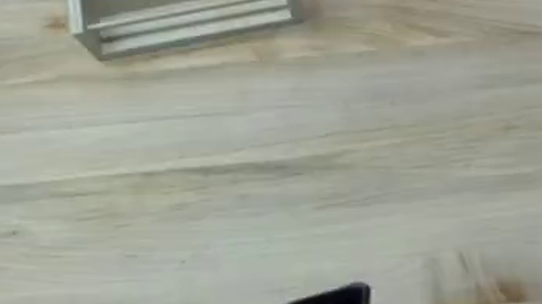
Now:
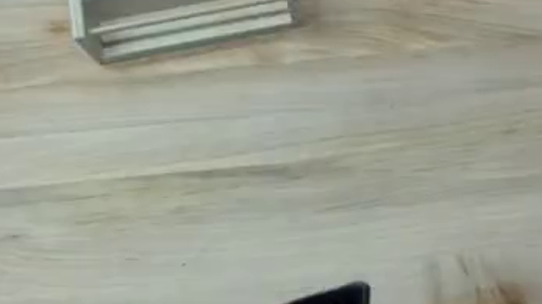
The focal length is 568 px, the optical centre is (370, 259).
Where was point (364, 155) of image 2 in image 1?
[364, 151]
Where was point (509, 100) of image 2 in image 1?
[510, 97]
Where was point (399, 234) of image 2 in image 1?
[398, 231]
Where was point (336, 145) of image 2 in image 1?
[336, 142]
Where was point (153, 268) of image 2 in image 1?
[153, 265]
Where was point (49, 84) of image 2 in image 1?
[47, 81]
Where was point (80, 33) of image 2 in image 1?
[79, 29]
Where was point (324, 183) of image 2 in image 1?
[323, 179]
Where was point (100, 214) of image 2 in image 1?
[99, 211]
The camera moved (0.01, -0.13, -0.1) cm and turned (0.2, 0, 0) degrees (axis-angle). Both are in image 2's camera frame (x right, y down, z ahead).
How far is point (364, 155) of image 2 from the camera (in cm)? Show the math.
In image 1: (364, 151)
Lens distortion: small
Corrected for the turn = (364, 151) rotated by (-0.2, 0, 0) degrees = (364, 153)
Shift in y = 153 - 155 = -2 px, too small to triangulate
Estimated depth ~ 48.6 cm
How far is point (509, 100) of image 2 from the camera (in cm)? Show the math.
In image 1: (510, 97)
Lens distortion: small
Corrected for the turn = (510, 97) rotated by (-0.2, 0, 0) degrees = (510, 99)
Shift in x = 510 - 509 = 1 px, too small to triangulate
Estimated depth ~ 49.0 cm
